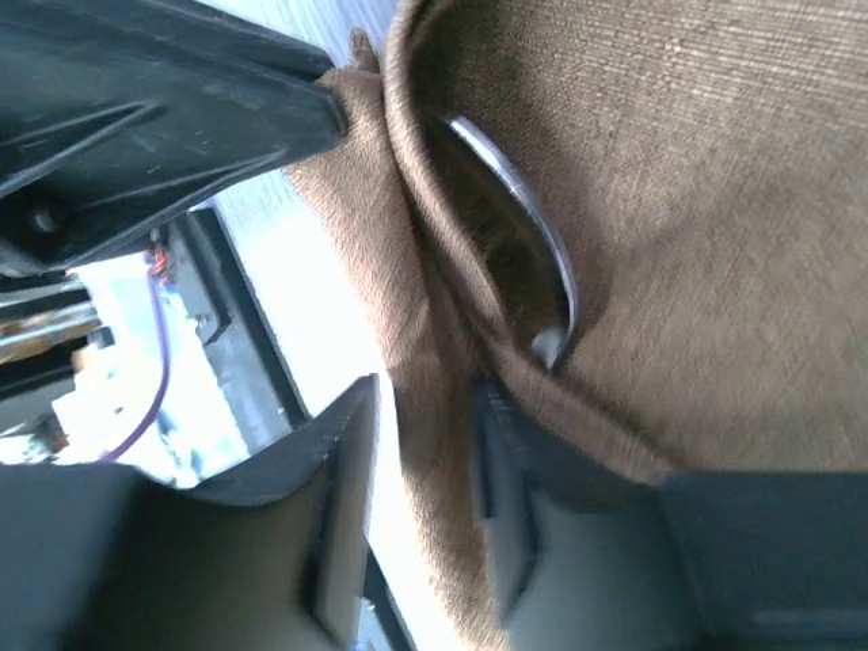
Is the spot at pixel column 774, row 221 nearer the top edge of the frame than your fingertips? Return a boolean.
true
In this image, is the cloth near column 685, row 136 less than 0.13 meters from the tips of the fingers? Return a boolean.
true
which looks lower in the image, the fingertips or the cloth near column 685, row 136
the fingertips
